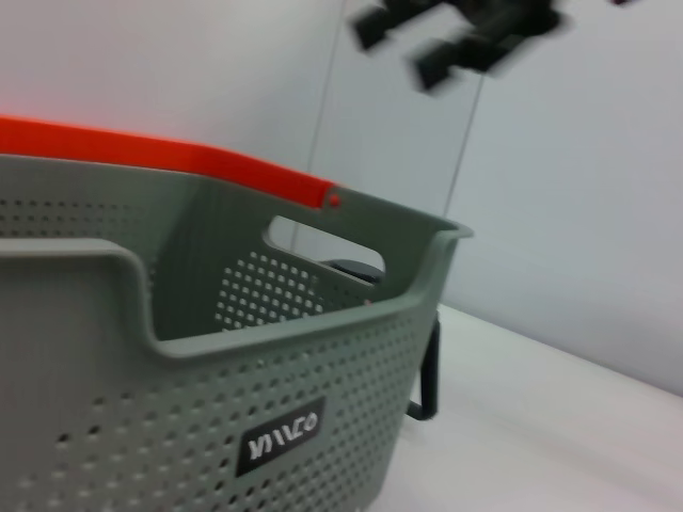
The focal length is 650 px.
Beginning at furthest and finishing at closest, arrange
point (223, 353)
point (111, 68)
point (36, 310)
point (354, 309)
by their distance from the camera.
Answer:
point (111, 68) → point (354, 309) → point (223, 353) → point (36, 310)

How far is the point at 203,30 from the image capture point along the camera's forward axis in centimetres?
51.9

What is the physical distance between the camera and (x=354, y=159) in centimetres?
75.1

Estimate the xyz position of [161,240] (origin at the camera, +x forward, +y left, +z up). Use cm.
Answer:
(51.8, 13.8, 1.6)

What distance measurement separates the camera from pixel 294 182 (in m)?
0.505

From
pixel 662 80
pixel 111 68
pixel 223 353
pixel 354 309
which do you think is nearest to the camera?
pixel 223 353

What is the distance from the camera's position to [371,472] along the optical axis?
15.62 inches

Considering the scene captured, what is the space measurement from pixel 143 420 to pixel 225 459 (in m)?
0.052

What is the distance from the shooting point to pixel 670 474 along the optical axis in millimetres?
600

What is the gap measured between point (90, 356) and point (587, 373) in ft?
2.507

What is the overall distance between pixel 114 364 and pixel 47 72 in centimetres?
29.8

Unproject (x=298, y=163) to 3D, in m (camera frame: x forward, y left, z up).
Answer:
(0.666, 0.038, 0.099)

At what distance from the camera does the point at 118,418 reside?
0.212 m

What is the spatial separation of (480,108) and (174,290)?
0.604 metres

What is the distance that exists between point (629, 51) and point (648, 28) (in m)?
0.035

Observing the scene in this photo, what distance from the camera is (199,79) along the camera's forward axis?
1.739 feet

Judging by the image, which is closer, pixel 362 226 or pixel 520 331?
pixel 362 226

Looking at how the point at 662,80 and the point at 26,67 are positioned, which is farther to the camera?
the point at 662,80

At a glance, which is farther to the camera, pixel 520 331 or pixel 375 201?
pixel 520 331

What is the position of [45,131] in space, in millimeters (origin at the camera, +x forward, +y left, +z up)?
(425, 188, 83)

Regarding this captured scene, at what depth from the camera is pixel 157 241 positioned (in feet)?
1.691

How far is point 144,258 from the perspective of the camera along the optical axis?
51.1cm

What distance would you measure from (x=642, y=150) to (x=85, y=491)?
825 mm
